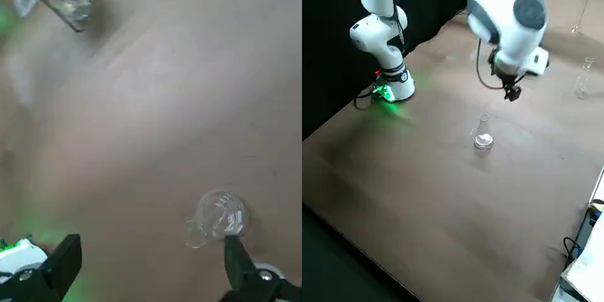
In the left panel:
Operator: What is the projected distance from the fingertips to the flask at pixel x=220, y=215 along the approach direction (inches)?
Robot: 10.8 inches.
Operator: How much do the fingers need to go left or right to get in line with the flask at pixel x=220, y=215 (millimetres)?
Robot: For the flask at pixel x=220, y=215: 103 millimetres to the right.
